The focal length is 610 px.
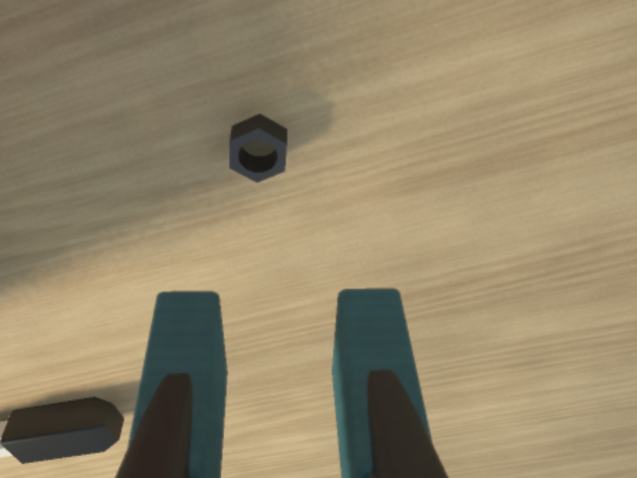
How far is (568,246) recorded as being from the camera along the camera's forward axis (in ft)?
0.551

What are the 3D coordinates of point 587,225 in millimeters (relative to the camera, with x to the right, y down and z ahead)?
(70, -3, 163)

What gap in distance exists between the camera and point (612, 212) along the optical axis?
6.31 inches

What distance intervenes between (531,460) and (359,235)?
14.0 centimetres

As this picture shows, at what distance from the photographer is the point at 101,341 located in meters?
0.190

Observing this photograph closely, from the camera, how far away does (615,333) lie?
19.3 centimetres

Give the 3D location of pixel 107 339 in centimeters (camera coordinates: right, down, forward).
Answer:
(-6.6, 3.1, 18.9)

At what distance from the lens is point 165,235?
16.1 centimetres

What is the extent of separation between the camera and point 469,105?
5.44 inches

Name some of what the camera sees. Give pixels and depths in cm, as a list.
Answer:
- nut (253, 162): 14.3 cm
- plug (50, 431): 20.1 cm

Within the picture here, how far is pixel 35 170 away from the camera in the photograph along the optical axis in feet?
0.479

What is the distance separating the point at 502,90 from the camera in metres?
0.136
